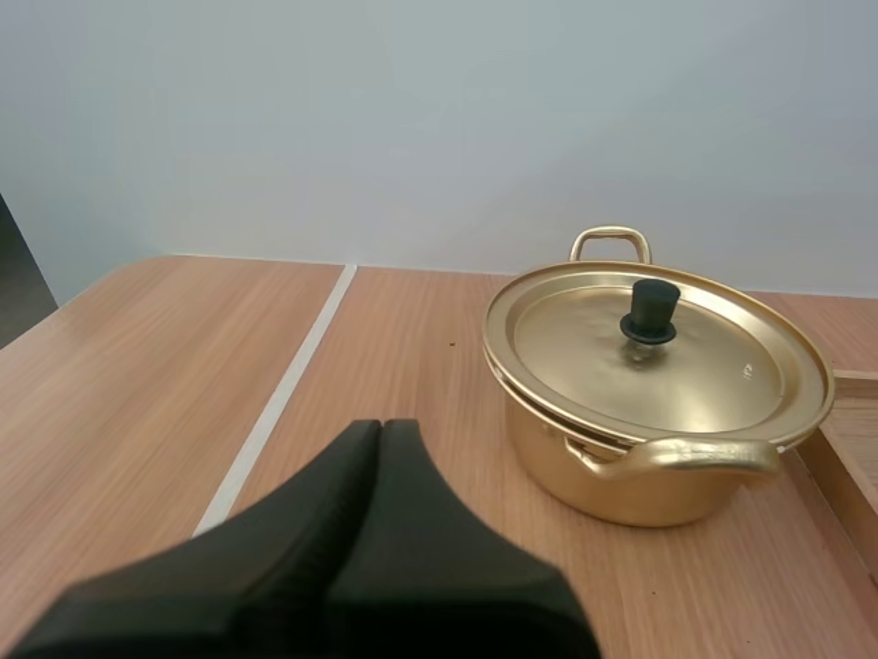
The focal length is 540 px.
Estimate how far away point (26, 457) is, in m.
0.304
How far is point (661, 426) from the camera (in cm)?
22.8
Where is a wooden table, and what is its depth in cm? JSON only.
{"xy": [139, 398], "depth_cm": 35.2}
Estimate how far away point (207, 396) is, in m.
0.356
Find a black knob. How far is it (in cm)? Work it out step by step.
Position in the image: (652, 309)
Endpoints: (645, 343), (654, 280)
Size in the image = sqrt((654 - 645)^2 + (343 - 280)^2) = 64 px
Real size ≈ 3.3 cm
Depth = focal length * real size / size in the image = 540 * 3.3 / 64 = 27.8 cm
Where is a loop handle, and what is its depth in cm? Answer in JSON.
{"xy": [679, 457], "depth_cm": 19.1}
